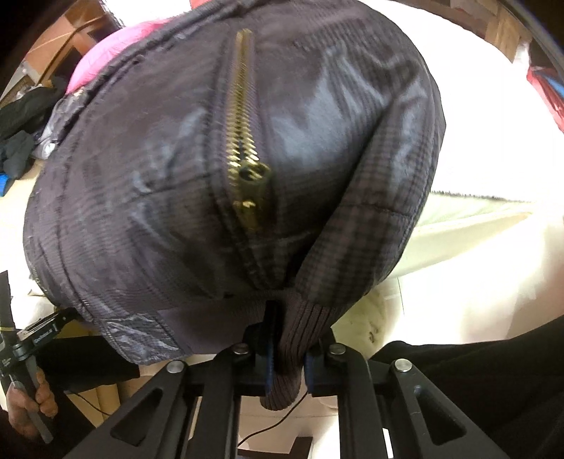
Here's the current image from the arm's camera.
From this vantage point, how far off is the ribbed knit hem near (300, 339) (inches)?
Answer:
3.1 inches
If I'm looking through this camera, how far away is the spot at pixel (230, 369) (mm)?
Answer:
64 millimeters
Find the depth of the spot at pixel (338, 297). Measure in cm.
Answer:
6.9 centimeters
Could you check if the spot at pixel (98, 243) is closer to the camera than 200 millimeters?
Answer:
Yes
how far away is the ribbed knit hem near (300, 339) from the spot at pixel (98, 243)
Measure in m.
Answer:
0.093 meters
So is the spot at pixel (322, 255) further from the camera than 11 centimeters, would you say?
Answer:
No
